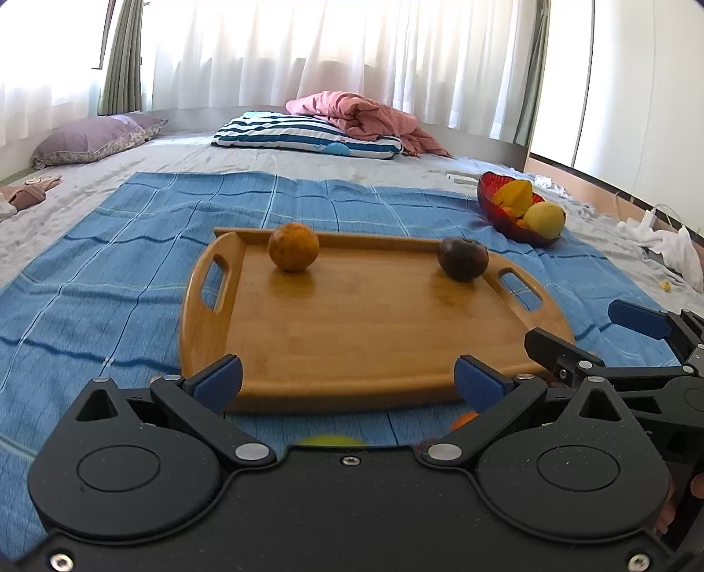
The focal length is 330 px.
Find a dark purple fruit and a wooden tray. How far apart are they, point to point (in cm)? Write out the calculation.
Dark purple fruit: at (462, 259), depth ~ 36.7 cm
Wooden tray: at (352, 334), depth ~ 27.5 cm
Gap in the image plane ~ 14.6 cm
Depth gap = 36.7 - 27.5 = 9.2 cm
Distance = sqrt(gap in the image plane**2 + depth gap**2) = sqrt(14.6**2 + 9.2**2) = 17.3 cm
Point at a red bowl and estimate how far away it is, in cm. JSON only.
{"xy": [492, 198], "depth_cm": 63.6}
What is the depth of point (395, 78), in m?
1.487
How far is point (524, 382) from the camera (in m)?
0.088
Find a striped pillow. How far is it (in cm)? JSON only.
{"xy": [304, 136], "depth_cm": 107.1}
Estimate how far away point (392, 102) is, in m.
1.560
